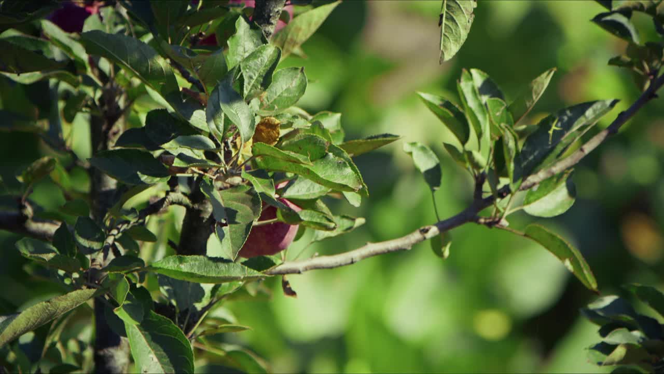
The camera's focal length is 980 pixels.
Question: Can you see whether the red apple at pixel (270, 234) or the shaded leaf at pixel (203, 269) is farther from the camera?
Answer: The red apple

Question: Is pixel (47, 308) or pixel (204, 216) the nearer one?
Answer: Pixel (47, 308)

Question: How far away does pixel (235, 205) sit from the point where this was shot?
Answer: About 62.8 centimeters

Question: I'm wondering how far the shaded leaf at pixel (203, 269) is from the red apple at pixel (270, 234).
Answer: About 12.7 centimeters

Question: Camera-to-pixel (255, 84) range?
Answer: About 64.7 centimeters

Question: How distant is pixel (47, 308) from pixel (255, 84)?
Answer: About 19.5 centimeters

